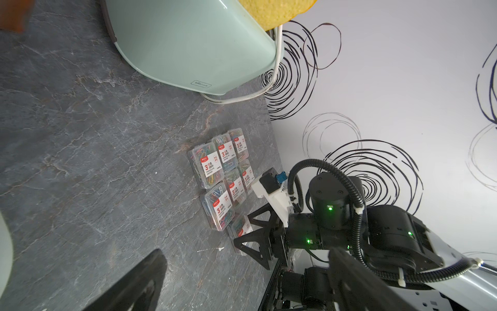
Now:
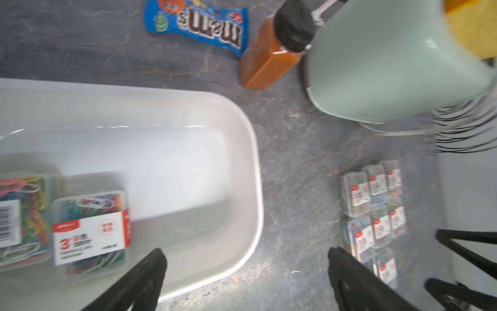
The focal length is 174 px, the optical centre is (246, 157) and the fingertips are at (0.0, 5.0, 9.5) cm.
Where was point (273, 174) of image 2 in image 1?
[80, 166]
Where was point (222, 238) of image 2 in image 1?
out of view
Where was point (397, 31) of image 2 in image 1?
out of view
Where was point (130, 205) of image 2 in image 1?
out of view
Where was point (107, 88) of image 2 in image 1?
out of view
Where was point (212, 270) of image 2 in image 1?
out of view
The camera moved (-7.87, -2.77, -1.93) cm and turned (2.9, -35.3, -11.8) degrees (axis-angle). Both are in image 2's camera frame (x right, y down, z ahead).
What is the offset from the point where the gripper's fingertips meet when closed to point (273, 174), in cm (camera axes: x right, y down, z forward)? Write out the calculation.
Same point in image 1: (80, 166)
Lens distortion: small
Corrected for the turn = (80, 166) rotated by (-2.9, 35.3, 11.8) degrees = (220, 156)
Shift in x = 220 - 273 = -53 px
Pixels from centre = 220 - 246 = -26 px
Depth = (focal length * move right - pixels from centre * move ahead) / shift = (174 * (-7.87) - (-26) * (-1.93)) / (-53) = (-1369.38 - 50.18) / (-53) = -1419.56 / (-53) = 26.8 cm
Right of the camera = (x - centre x) * depth / focal length = (273 - 246) * 26.8 / 174 = 4.2 cm
Down from the camera = (y - centre y) * depth / focal length = (174 - 157) * 26.8 / 174 = 2.6 cm
From the fingertips = (right, down, depth) - fingertips = (4.2, 2.6, 26.8) - (0.0, 5.0, 9.5) = (4.2, -2.4, 17.3) cm
Between the fingers? no
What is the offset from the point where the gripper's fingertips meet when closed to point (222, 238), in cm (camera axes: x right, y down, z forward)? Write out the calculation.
Same point in image 1: out of view, so can't triangulate
Depth: about 21.2 cm
Right of the camera: about -2.9 cm
Down from the camera: about 9.2 cm
From the fingertips = (right, down, depth) - fingertips = (-2.9, 9.2, 21.2) - (0.0, 5.0, 9.5) = (-2.9, 4.2, 11.7) cm
Between the fingers? no
